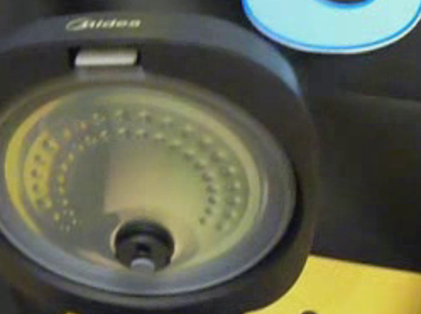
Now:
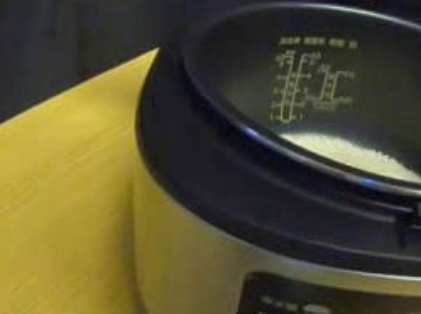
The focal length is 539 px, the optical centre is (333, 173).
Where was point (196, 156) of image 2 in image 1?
out of view
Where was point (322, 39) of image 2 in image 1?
out of view
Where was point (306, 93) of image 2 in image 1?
out of view
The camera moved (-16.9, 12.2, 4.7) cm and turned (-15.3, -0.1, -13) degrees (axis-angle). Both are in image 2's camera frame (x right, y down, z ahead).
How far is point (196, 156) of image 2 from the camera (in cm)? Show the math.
Match in image 1: out of view, so can't triangulate
Estimated depth ≈ 19.3 cm
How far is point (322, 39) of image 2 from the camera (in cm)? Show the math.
Match in image 1: out of view, so can't triangulate
Estimated depth ≈ 35.6 cm
